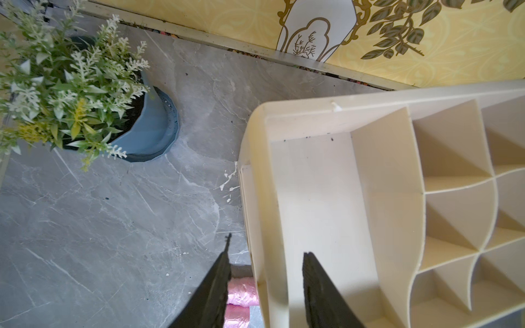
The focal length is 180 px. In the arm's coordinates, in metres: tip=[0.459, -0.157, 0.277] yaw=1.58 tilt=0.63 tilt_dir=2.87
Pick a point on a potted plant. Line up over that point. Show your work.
Potted plant: pixel (71, 85)
Going straight down, the gripper lands at: (237, 206)
Offset right in the picture ≈ -0.158 m
Offset up in the picture ≈ 0.121 m
Picture right, in the arm's axes = (cos(yaw), sin(yaw)) = (cos(1.58), sin(1.58)) = (-0.009, 1.000)
Picture up, in the arm's axes = (-sin(yaw), cos(yaw)) = (-1.000, -0.009)
Move = offset right · picture right + offset up · picture up = -0.158 · (-0.009, 1.000) + 0.121 · (-1.000, -0.009) = (-0.120, -0.159) m
New position = tip + move = (0.459, -0.157) + (-0.120, -0.159) = (0.339, -0.316) m
Length of the move = √((-0.120)² + (-0.159)²) = 0.199 m
Lined up before the move (within 0.02 m)? 0.199 ≥ 0.02, so no
